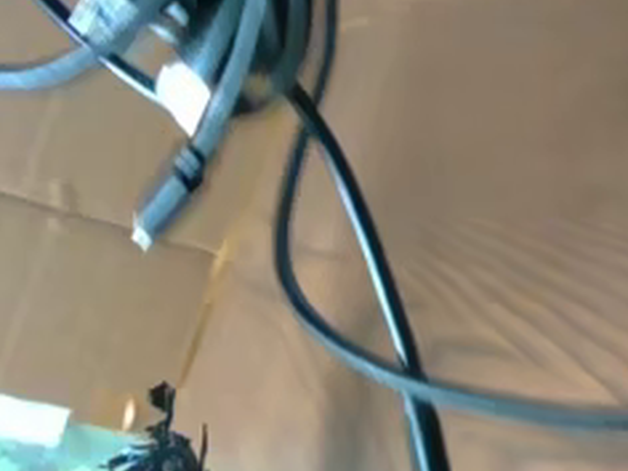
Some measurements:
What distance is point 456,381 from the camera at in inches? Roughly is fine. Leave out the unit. 15
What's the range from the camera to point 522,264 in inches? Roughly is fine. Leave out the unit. 14
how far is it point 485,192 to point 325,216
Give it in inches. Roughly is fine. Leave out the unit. 10
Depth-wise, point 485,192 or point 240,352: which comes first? point 485,192
